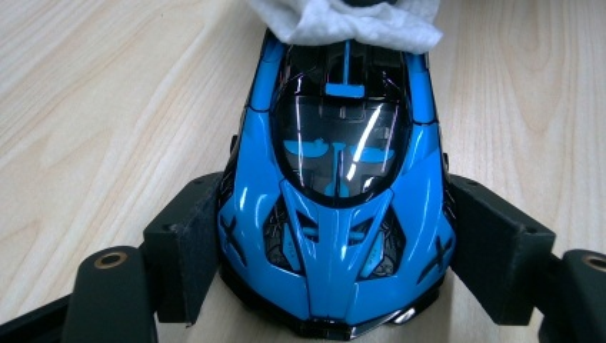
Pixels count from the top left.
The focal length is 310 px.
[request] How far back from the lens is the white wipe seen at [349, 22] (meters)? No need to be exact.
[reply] roughly 0.08 meters
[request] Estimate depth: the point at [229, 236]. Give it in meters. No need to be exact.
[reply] roughly 0.08 meters
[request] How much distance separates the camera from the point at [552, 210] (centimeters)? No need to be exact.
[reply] roughly 11 centimeters
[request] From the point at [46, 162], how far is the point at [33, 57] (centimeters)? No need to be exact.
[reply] roughly 6 centimeters
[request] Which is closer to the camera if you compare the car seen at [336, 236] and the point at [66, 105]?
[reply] the car seen at [336, 236]
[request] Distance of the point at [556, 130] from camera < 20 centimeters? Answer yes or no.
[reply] yes
